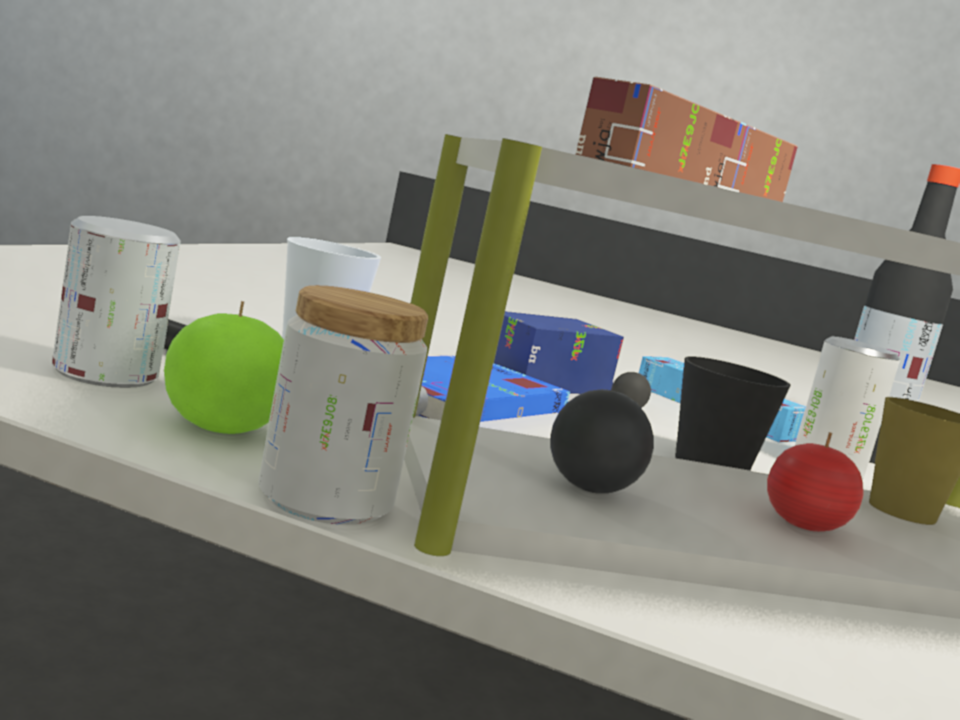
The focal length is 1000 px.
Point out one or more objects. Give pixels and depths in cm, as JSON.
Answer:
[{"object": "ball", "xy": [602, 441], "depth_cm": 61.2}, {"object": "can", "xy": [115, 302], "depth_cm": 68.6}]

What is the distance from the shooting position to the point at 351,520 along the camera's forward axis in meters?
0.546

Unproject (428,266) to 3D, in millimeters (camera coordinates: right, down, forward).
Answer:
(-36, -66, 703)

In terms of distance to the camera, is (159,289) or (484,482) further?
(159,289)

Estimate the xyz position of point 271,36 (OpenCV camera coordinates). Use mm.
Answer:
(-667, -1034, 3201)

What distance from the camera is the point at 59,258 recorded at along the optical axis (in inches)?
44.99

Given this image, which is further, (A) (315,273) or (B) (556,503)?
(A) (315,273)

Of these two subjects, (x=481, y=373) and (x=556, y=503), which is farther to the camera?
(x=556, y=503)

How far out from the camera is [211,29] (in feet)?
10.570

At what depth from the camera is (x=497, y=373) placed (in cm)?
94.3

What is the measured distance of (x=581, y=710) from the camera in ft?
5.585

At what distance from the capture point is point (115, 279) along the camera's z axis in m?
0.682

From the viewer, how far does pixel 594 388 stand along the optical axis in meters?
1.042

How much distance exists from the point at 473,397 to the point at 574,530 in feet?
0.356

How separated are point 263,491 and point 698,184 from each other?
11.32 inches

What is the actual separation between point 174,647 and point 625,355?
2.877ft

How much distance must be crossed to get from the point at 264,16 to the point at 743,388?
279.1cm

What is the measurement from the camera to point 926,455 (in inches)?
28.83
